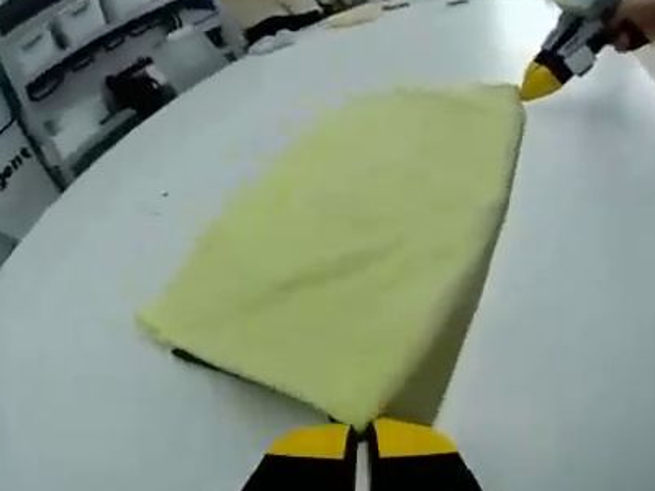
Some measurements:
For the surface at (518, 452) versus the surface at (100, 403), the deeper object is the surface at (100, 403).
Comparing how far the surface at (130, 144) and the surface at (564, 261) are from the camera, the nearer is the surface at (564, 261).
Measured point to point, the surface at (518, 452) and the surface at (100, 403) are 27.3 centimetres apart.
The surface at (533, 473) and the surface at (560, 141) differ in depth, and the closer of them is the surface at (533, 473).
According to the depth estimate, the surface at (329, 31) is 97.7 centimetres from the camera.
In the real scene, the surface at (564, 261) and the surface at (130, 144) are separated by 86.0 centimetres, point to point.
